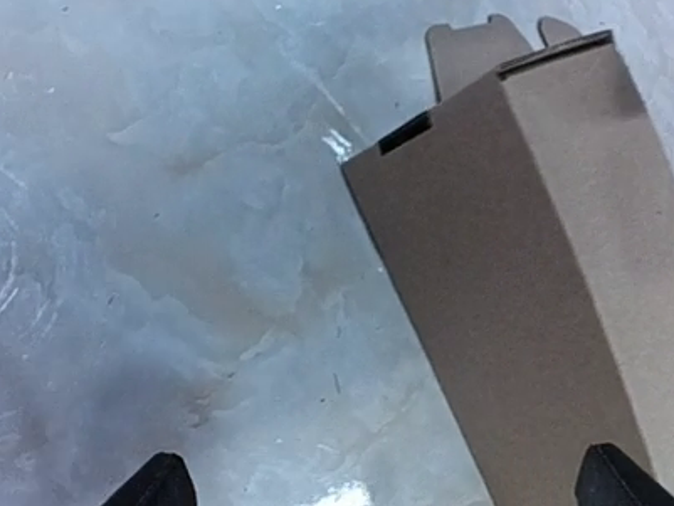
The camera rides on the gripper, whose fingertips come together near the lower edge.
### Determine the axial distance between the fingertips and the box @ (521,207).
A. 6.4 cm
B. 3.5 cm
A. 6.4 cm

